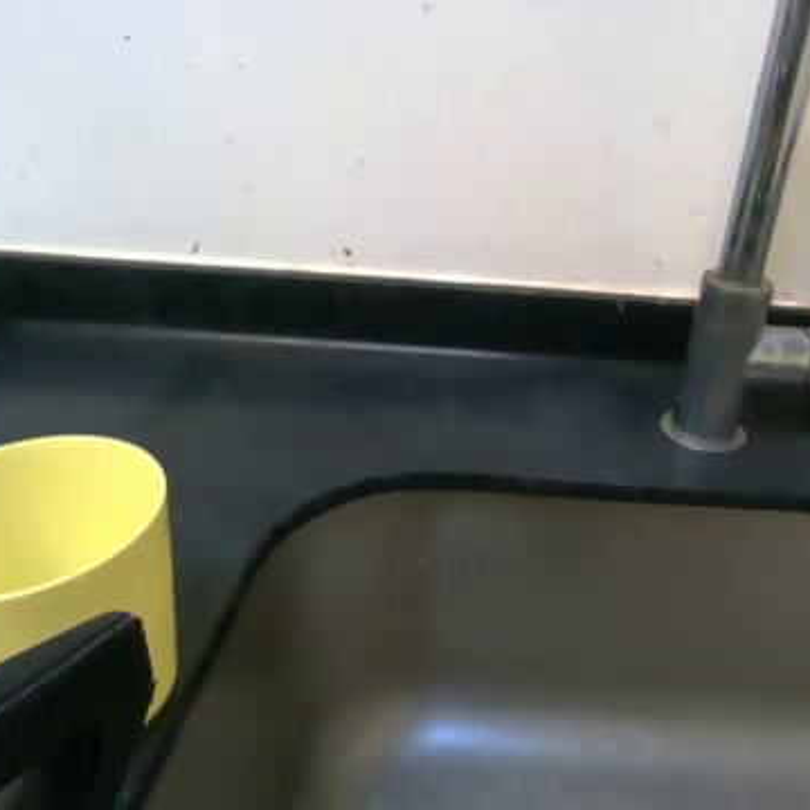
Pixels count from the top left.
Would the gripper have to move left or right to meet the yellow cup? Answer in JSON. -> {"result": "left"}
Along the line the hand is pointing, how far ahead of the fingertips does the faucet lie? Answer in cm. Answer in JSON. -> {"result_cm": 29.0}
What lateral offset separates the faucet from the gripper's fingertips? Answer in cm. Answer in JSON. Use signs: + is right. -> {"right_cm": 11.9}
if the hand moves 4.9 centimetres straight ahead, does it still fall short of the yellow cup
Answer in JSON. -> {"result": true}
